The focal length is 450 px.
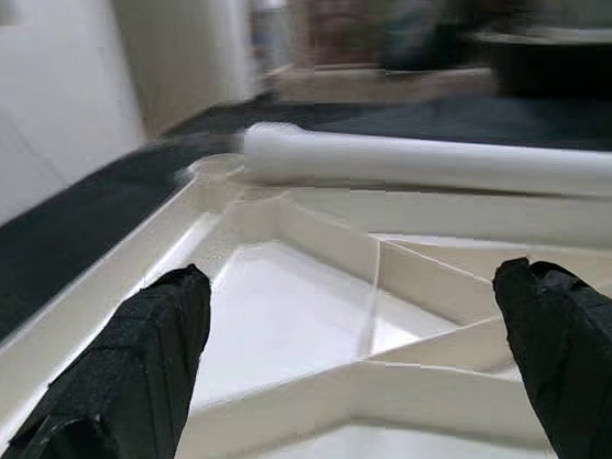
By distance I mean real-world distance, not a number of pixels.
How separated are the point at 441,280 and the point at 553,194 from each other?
10.9 centimetres

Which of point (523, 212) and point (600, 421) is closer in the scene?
point (600, 421)

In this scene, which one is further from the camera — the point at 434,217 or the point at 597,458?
the point at 434,217

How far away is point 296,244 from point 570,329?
0.222 m

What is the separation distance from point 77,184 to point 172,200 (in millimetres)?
182

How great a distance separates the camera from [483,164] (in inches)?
11.11

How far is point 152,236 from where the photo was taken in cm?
28.8

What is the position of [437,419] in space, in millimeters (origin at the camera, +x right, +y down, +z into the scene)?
(49, 70, 163)

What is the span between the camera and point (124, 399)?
6.5 cm

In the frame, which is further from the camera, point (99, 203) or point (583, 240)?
point (99, 203)

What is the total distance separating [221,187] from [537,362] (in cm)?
27.2

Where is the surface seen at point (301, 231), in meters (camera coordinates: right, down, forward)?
(-0.003, 0.002, 0.289)

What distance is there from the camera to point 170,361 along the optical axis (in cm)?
7.8

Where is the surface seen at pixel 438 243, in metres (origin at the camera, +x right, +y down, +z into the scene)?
(0.078, 0.009, 0.262)

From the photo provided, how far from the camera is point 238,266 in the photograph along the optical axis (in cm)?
27.8

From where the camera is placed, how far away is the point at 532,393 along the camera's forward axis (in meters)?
0.085

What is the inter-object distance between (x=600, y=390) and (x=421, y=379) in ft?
0.336

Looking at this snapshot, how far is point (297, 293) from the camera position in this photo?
248 mm

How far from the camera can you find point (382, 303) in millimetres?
233

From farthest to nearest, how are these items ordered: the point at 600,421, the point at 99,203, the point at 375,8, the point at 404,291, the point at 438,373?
the point at 375,8 → the point at 99,203 → the point at 404,291 → the point at 438,373 → the point at 600,421

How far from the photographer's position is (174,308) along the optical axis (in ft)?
0.268

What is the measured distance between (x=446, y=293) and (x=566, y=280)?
140mm

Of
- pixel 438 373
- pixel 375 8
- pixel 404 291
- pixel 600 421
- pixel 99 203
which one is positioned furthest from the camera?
pixel 375 8
